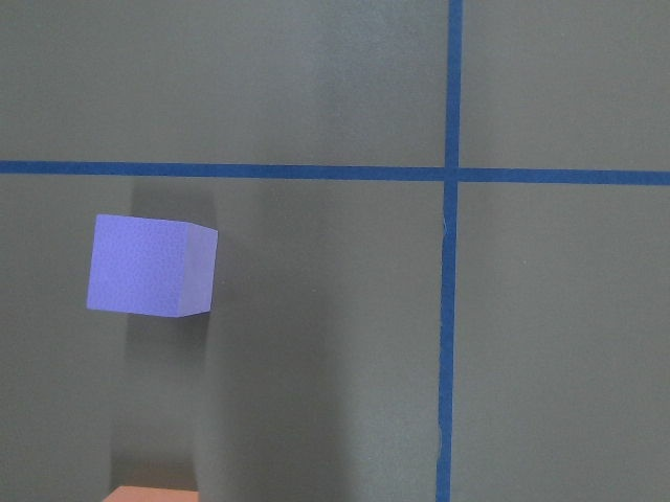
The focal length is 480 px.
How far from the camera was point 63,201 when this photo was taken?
0.371 meters

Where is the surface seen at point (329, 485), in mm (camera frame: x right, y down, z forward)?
(-4, 172, 350)

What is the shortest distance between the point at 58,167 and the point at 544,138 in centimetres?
36.7

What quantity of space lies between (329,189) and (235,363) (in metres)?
0.147

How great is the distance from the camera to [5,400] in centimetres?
36.9

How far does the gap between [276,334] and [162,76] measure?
0.215m

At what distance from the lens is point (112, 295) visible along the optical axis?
0.995ft

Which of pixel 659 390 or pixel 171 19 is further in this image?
pixel 171 19

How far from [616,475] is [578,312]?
117 millimetres

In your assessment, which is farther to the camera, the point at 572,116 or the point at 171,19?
the point at 171,19

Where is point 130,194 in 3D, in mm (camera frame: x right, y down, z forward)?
(-156, -42, 368)

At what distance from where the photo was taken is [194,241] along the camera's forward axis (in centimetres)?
31.6

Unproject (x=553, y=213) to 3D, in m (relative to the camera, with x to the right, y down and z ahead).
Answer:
(0.157, -0.025, 0.347)

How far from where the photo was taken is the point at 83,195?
1.216 feet

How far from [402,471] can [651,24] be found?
1.211ft

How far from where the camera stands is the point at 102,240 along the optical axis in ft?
1.004

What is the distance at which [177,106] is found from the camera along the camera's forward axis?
36.8 centimetres

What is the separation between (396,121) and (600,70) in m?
0.151

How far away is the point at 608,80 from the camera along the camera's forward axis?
0.347 metres

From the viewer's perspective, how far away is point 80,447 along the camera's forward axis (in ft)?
1.193
